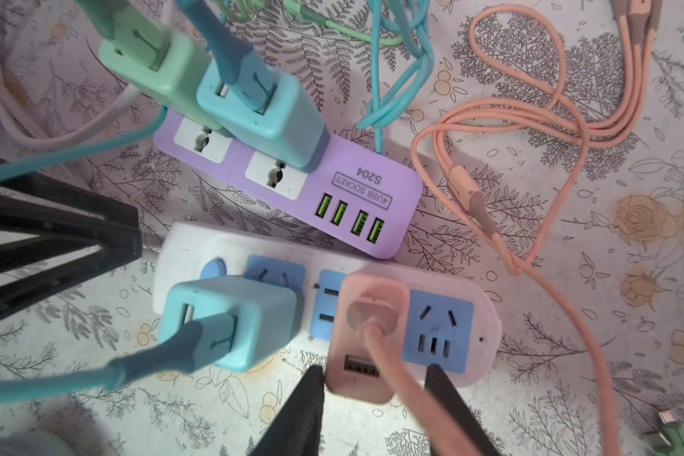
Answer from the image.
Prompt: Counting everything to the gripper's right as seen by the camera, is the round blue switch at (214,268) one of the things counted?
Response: No

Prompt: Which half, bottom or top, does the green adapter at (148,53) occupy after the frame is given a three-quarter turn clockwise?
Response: Bottom

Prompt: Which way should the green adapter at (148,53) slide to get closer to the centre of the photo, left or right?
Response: Right

